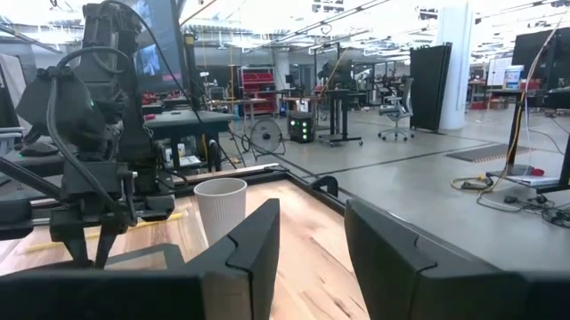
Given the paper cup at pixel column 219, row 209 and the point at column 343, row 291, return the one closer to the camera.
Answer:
point at column 343, row 291
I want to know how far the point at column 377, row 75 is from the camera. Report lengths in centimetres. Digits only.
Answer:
579.9
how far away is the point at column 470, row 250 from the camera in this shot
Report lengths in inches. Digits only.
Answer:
73.7
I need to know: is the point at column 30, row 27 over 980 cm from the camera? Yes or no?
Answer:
no
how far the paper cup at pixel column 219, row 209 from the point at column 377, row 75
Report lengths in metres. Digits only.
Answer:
5.990
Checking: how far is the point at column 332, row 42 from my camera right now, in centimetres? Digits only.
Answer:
562.2
